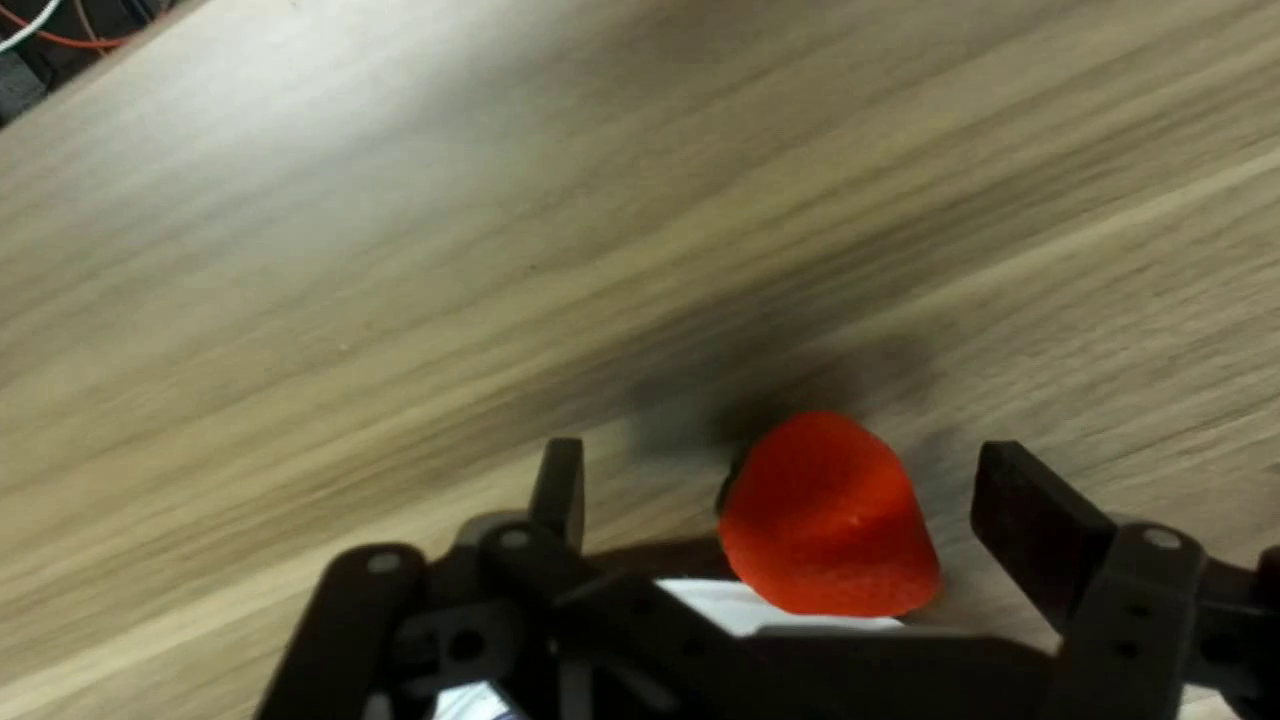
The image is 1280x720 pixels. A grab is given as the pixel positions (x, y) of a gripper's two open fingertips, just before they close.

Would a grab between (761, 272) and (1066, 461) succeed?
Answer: No

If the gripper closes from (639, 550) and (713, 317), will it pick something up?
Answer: No

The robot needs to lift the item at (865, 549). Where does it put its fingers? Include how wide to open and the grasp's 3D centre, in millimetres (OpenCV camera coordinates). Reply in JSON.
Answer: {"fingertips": [[675, 379], [958, 557]], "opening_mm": 84, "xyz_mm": [42, 25, 169]}

